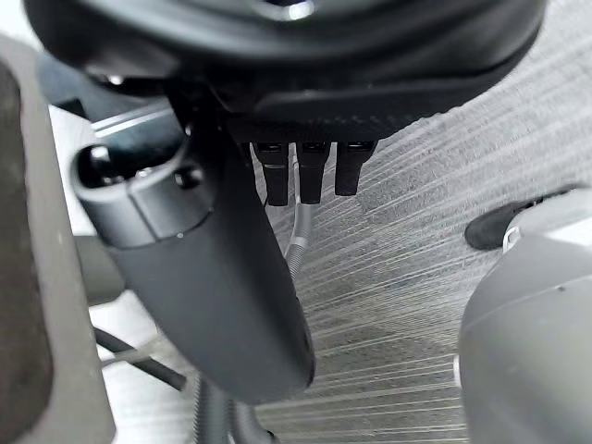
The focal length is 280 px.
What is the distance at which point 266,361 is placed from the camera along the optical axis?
79 mm

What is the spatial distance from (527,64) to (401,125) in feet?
2.13

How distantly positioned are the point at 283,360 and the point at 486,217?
0.60 meters

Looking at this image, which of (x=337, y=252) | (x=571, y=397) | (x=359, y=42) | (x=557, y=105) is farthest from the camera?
(x=337, y=252)

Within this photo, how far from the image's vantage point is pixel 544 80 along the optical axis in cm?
49.3

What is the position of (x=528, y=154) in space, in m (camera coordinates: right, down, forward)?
(0.422, -0.132, 0.509)

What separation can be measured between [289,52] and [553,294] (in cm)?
22.7

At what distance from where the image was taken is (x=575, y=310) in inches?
6.24

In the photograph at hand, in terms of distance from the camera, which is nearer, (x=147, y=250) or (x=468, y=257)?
(x=147, y=250)

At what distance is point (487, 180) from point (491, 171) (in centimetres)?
1.9

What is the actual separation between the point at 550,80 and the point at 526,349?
22.18 inches

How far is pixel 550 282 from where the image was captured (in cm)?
19.1

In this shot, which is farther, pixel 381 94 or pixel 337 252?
pixel 337 252

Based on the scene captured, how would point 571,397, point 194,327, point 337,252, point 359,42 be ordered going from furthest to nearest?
point 337,252 → point 571,397 → point 194,327 → point 359,42

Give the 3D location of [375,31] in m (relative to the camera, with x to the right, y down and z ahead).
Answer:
(0.011, -0.028, 0.040)

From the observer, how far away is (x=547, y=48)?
1.603 feet

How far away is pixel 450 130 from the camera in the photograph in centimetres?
57.5

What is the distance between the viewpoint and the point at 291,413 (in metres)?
0.84

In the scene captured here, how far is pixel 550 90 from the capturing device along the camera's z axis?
48.9 centimetres

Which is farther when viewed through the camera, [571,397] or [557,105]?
[557,105]

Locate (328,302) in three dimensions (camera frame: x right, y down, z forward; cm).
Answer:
(7.7, 21.2, 75.7)

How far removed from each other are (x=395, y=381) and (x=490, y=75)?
763 mm

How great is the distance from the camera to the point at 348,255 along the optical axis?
2.357 ft
